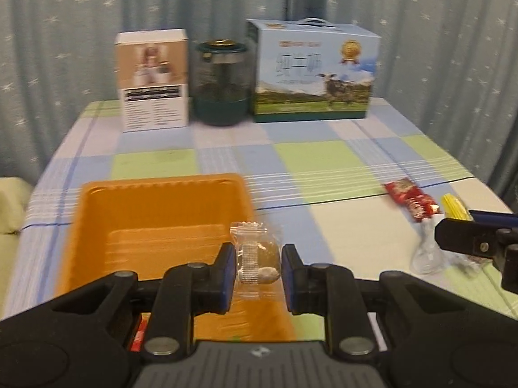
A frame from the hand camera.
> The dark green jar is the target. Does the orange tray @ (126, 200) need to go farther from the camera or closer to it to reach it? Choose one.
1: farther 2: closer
1: farther
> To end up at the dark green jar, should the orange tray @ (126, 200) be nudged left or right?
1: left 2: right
2: right
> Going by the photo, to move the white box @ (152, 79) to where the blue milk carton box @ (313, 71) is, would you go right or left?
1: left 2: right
2: right
